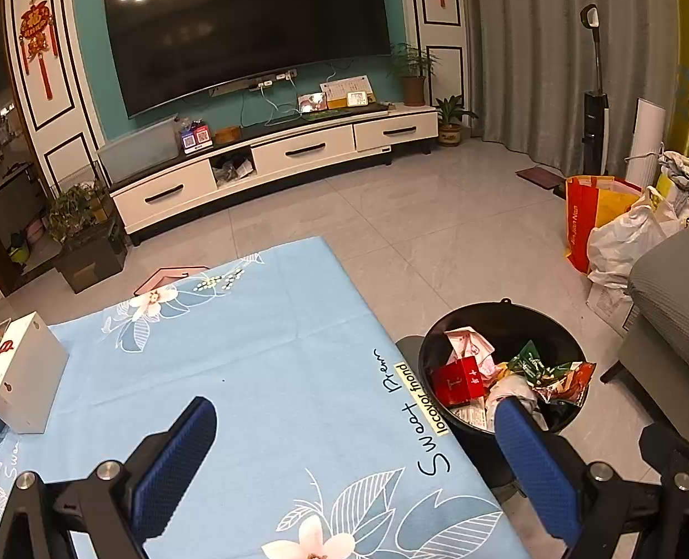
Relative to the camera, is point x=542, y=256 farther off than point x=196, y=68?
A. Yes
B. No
B. No
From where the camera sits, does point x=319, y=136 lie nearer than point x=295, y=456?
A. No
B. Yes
A. No
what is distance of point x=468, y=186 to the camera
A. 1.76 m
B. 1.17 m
A. 1.76 m
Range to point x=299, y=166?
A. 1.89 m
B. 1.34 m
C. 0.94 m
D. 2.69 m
A. 1.89 m
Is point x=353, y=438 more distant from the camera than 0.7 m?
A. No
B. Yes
A. No
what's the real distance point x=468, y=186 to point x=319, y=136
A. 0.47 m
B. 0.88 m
B. 0.88 m
